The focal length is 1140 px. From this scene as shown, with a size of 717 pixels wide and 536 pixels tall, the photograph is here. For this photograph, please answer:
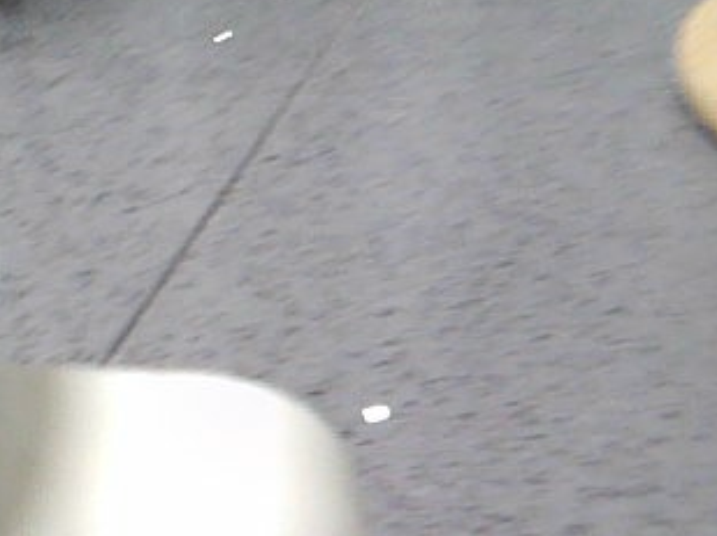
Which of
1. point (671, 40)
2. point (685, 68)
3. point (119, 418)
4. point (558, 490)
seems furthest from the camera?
point (671, 40)

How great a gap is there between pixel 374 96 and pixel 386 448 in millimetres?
151

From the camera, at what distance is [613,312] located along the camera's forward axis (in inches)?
11.08

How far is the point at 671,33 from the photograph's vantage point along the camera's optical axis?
40.1 cm

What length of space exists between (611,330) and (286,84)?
142mm

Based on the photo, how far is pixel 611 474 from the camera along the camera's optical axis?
0.782ft

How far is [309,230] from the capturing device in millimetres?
303

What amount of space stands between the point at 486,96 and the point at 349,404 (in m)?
0.146

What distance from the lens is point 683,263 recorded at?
29.8cm

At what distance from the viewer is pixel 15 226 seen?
0.300m

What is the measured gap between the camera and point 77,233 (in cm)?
29.8

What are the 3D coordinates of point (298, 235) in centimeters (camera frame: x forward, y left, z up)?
(30.2, 1.6, 0.9)

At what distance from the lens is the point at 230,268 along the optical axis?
28.9 centimetres

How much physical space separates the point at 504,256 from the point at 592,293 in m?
0.025

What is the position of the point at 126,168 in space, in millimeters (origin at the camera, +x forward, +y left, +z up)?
(324, 66, 29)

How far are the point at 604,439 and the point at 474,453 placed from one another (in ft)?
0.093

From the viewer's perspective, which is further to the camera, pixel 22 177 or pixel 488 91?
pixel 488 91

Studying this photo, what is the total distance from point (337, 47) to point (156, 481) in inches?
12.78

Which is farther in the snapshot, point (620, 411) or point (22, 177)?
point (22, 177)

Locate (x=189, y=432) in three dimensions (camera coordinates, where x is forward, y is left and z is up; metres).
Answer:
(0.078, 0.012, -0.011)

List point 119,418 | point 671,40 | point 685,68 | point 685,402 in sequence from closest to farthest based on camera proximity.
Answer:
point 119,418 < point 685,402 < point 685,68 < point 671,40

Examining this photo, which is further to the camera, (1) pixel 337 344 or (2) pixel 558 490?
(1) pixel 337 344

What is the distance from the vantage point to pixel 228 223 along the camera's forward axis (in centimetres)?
30.4
